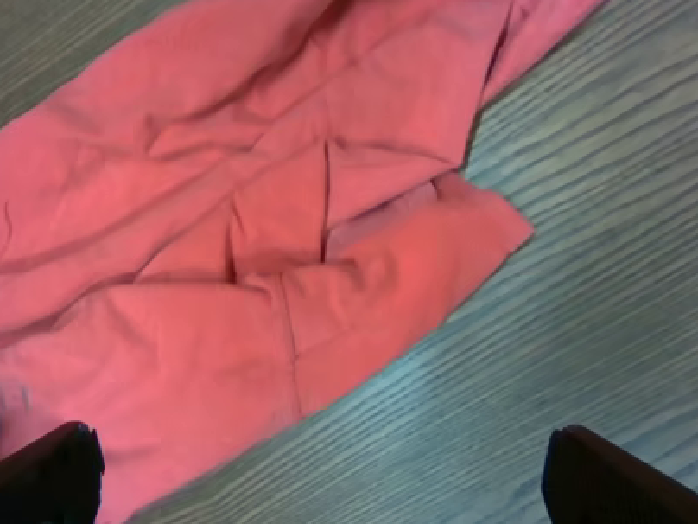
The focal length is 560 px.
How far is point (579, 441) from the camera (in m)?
0.084
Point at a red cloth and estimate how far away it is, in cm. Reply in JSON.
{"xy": [213, 232], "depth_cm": 34.4}
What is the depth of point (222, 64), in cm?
33.7
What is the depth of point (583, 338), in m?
0.299
